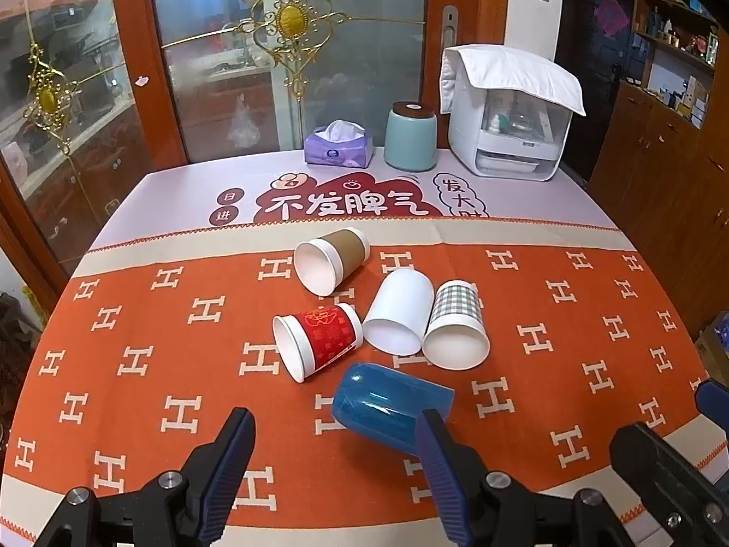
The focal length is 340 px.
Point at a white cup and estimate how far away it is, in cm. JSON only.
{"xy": [395, 323], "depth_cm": 34.7}
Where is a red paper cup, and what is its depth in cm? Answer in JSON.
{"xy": [313, 338], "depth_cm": 32.9}
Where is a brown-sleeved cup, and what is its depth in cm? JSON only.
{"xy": [325, 259], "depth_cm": 40.1}
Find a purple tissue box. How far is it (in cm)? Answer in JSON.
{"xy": [352, 153], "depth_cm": 64.1}
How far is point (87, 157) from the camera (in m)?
1.222
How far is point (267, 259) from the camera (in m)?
0.490
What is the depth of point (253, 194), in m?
0.611
